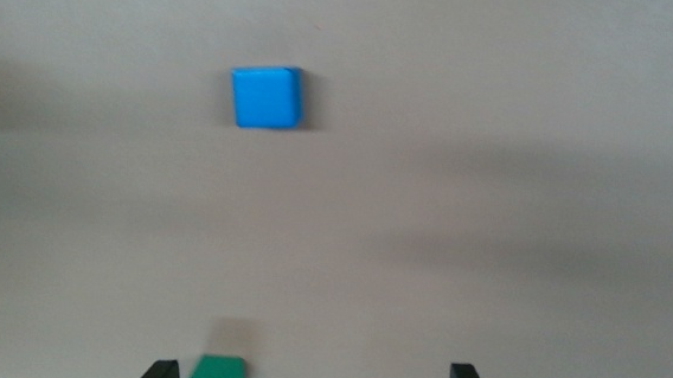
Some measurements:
Determine the physical width of the blue block at (267, 93). Answer in centimetres. Answer: 5.6 centimetres
